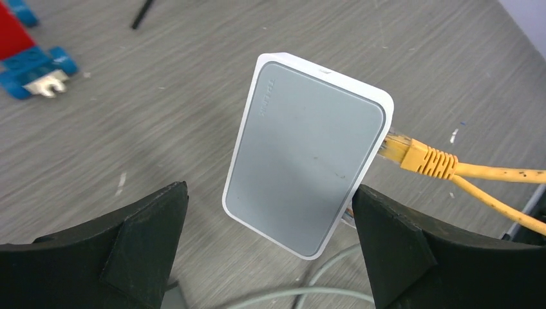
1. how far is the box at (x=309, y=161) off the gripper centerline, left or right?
Right by 2.0 centimetres.
